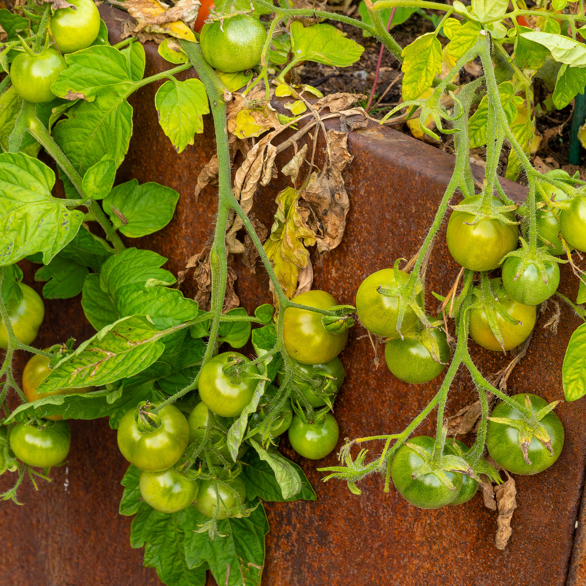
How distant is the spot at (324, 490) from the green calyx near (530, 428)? 15.6 cm
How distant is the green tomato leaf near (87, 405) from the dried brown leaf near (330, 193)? 18.3 cm
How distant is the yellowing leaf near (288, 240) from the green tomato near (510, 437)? 15.4 cm
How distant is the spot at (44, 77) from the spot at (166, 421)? 19.2 cm
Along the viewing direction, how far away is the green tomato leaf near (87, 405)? 51.4 cm
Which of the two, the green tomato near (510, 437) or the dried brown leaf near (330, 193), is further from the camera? The dried brown leaf
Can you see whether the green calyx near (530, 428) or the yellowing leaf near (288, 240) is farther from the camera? The yellowing leaf
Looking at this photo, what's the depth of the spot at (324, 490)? 51.1 cm
